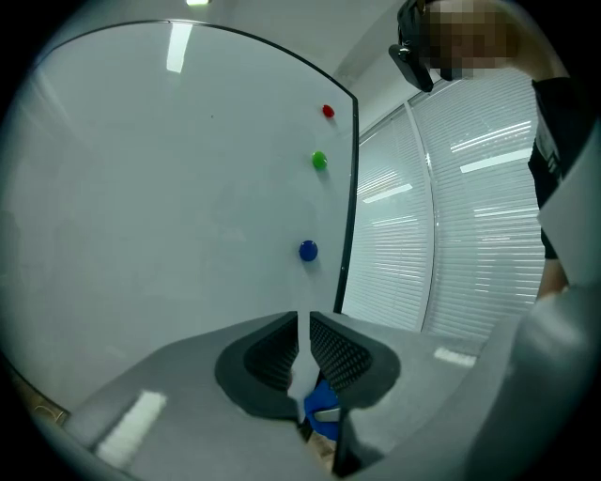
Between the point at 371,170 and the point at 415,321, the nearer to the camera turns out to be the point at 415,321.
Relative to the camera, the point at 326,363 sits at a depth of 8.0 centimetres.
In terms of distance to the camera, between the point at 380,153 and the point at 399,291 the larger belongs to the point at 380,153.
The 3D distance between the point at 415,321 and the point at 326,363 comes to 72.4 centimetres.
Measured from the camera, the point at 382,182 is 80.5 centimetres away.
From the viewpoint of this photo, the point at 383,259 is 73.9 centimetres away.
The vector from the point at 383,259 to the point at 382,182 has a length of 49.0 centimetres.
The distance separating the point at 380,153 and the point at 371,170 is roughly 13.8 centimetres.
